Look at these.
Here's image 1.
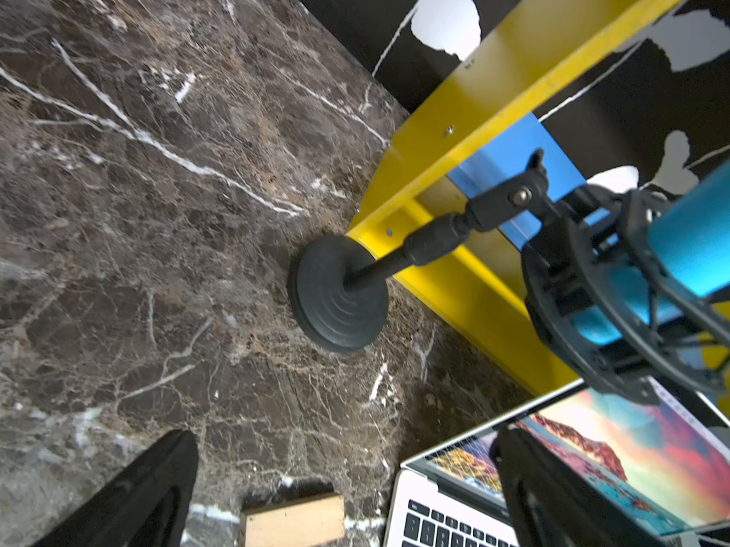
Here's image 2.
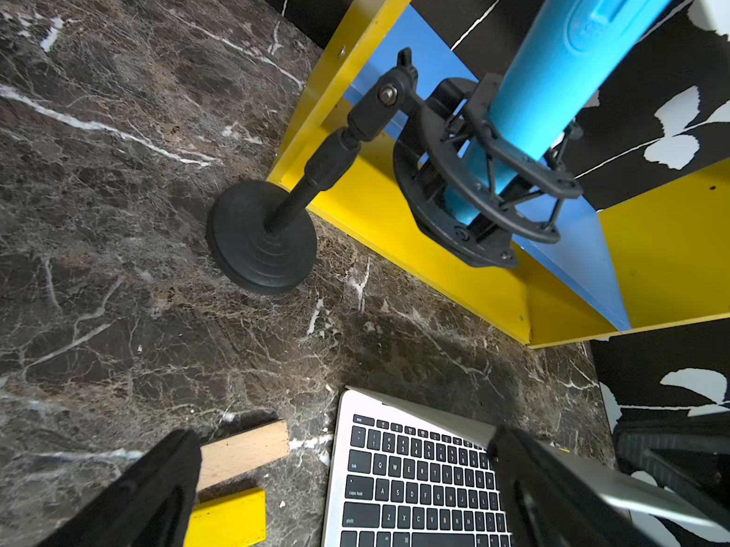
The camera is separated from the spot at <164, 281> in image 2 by 239 mm.
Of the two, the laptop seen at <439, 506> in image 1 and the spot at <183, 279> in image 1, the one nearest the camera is the spot at <183, 279> in image 1.
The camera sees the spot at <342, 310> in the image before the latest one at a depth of 288 mm.
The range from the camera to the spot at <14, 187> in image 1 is 185 mm.
